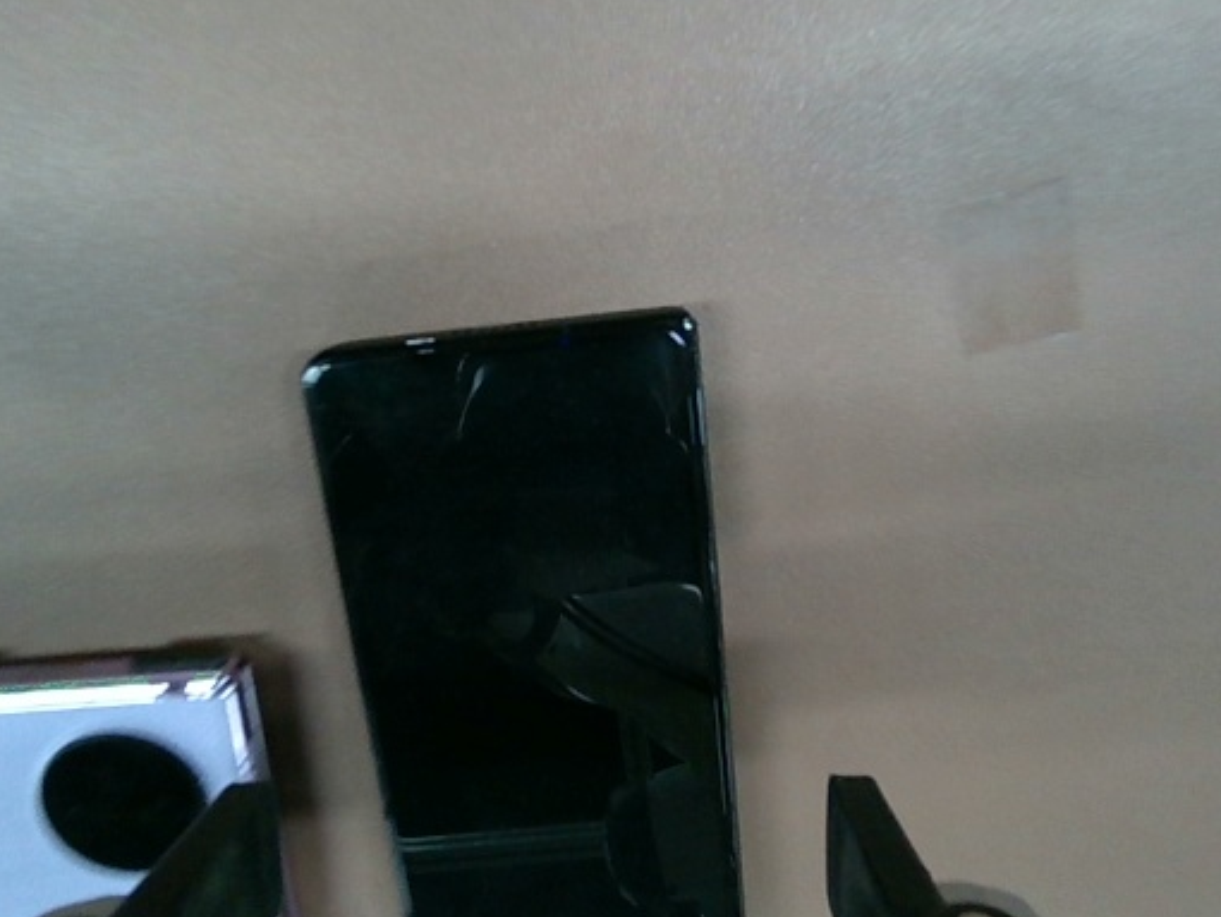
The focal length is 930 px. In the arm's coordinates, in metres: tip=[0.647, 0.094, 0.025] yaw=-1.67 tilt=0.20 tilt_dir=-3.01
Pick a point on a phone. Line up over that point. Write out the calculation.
Phone: at (515, 472)
Going straight down, the gripper lands at: (558, 729)
Gap right in the picture ≈ -0.006 m
Gap up in the picture ≈ 0.054 m
Picture right, in the arm's axes = (cos(yaw), sin(yaw)) = (cos(-1.67), sin(-1.67)) = (-0.099, -0.995)
Picture up, in the arm's axes = (-sin(yaw), cos(yaw)) = (0.995, -0.099)
Move = gap right × picture right + gap up × picture up = -0.006 × (-0.099, -0.995) + 0.054 × (0.995, -0.099) = (0.054, 0.001) m
Goal = tip + move = (0.647, 0.094) + (0.054, 0.001) = (0.701, 0.095) m
Distance to move = √(0.054² + 0.001²) = 0.054 m
Already lined up (within 0.02 m)? 0.054 ≥ 0.02, so no
